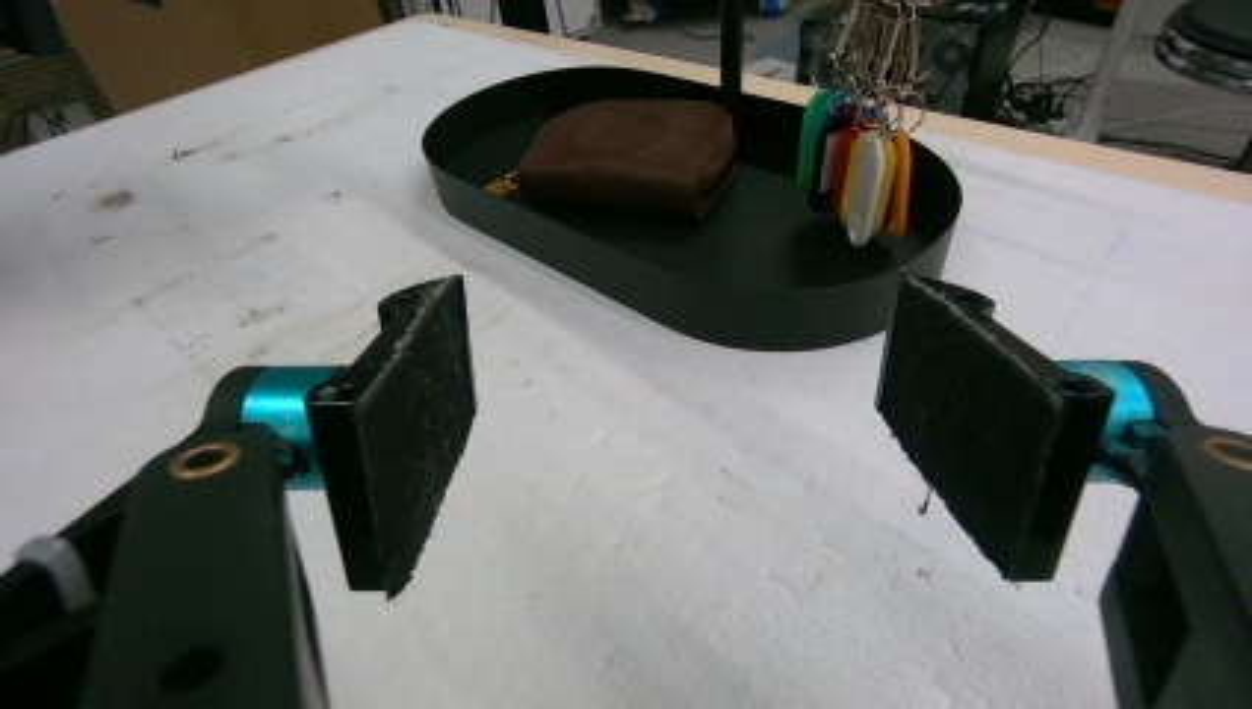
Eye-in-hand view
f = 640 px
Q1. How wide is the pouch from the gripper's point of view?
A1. 108 mm

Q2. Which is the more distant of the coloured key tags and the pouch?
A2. The pouch

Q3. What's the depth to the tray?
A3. 235 mm

